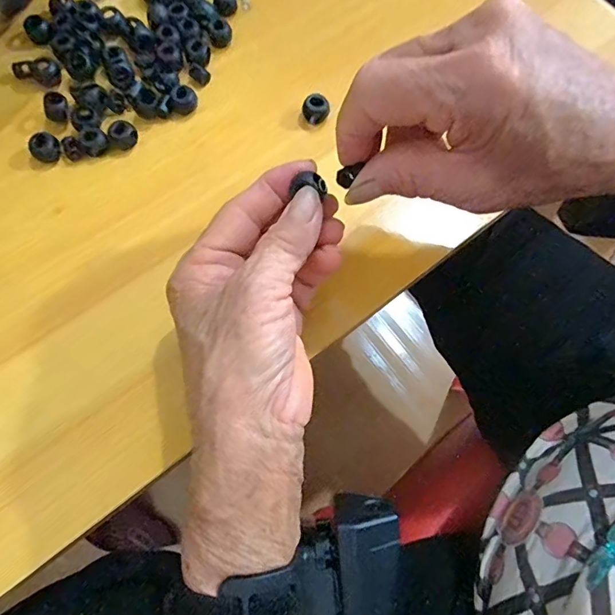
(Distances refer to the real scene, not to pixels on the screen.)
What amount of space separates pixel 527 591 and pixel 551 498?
0.052 metres

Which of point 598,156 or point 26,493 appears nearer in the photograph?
point 598,156

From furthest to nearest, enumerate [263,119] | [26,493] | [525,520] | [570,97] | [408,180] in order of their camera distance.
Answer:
[263,119] → [525,520] → [26,493] → [408,180] → [570,97]

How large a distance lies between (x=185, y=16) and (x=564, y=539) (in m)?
0.404

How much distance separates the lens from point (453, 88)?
6.02 inches

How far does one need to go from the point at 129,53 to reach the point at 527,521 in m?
0.394

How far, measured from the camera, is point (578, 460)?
0.271 meters

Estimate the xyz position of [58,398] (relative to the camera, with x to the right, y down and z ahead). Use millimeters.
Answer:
(-138, 50, 250)

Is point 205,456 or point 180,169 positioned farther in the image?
point 180,169

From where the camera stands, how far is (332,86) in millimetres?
315

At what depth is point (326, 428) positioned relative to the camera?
2.372ft

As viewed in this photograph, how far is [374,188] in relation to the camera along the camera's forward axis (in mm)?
204

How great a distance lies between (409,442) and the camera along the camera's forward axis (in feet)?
2.353

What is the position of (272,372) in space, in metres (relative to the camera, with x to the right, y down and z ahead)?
(-0.014, 0.026, 0.177)

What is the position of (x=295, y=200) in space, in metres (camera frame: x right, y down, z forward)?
(-0.005, -0.049, 0.205)

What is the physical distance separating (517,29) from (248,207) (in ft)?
0.413

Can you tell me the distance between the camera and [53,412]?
0.815ft

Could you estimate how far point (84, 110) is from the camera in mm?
286

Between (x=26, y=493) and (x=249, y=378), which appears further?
(x=26, y=493)

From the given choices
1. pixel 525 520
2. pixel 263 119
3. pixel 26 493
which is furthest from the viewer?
pixel 263 119

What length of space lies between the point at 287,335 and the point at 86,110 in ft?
0.710

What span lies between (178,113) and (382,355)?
0.554 m

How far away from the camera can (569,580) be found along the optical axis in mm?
232
